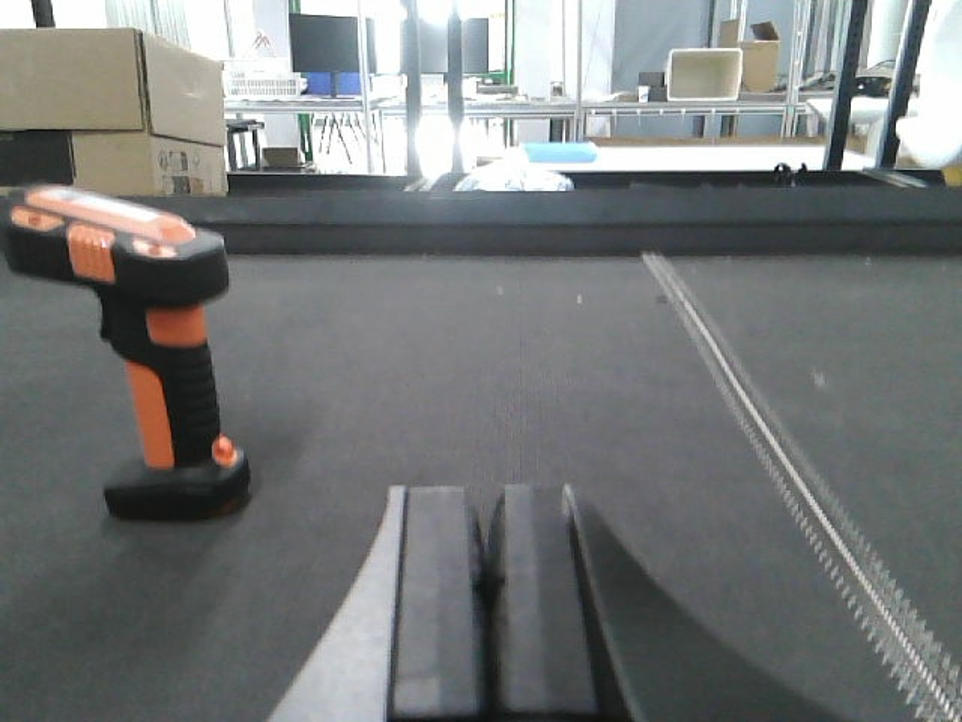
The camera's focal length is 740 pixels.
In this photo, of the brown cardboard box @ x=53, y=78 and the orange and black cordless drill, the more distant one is the brown cardboard box.
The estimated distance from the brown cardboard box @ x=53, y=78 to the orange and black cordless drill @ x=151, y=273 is 31.9 inches.
